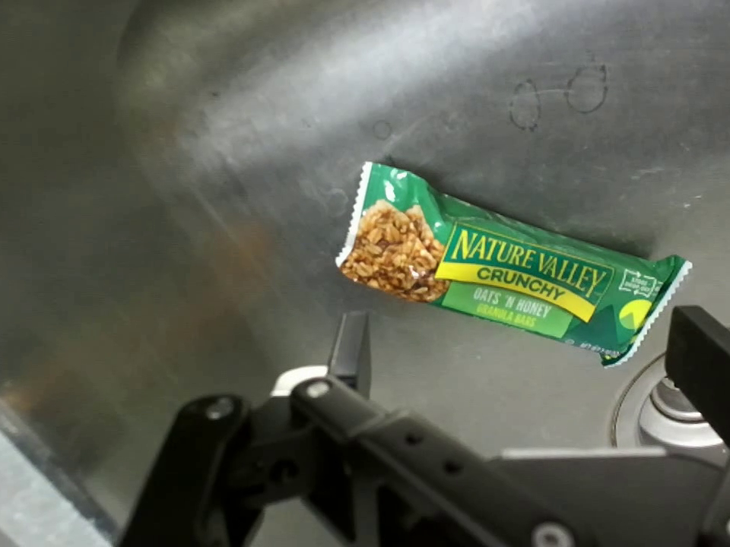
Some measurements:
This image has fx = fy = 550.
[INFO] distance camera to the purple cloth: purple cloth not found
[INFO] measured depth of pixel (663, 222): 22 centimetres
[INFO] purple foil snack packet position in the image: can't see any purple foil snack packet
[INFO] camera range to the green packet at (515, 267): 21 centimetres
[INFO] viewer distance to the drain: 28 centimetres
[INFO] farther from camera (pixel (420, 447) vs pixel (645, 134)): pixel (645, 134)
